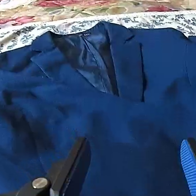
<question>Any idea how far pixel <129, 6> is from the large blue blazer at <139, 120>?</question>
<answer>60.2 cm.</answer>
<question>How far away from the viewer does pixel <37, 138> sit?</question>
<answer>20.2 cm.</answer>
<question>How much distance separates the camera from the large blue blazer at <139, 120>?</question>
<answer>21.8 cm.</answer>
<question>Estimate depth: pixel <181, 37>.</question>
<answer>37.4 cm.</answer>
